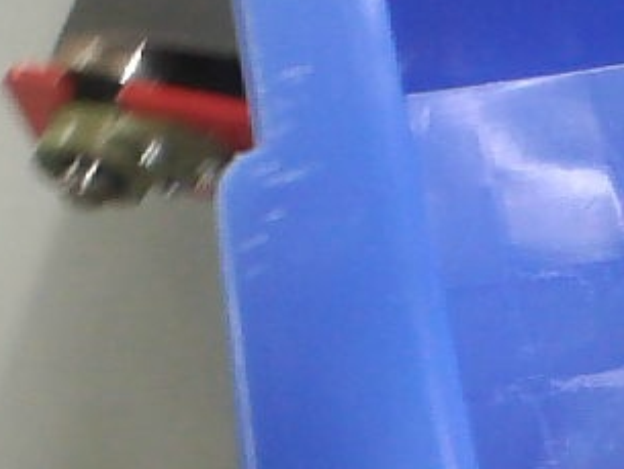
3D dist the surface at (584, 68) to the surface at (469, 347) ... 9.3 centimeters
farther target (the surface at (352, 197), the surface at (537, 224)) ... the surface at (537, 224)
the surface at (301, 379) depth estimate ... 10.4 centimeters
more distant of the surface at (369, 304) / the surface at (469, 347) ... the surface at (469, 347)
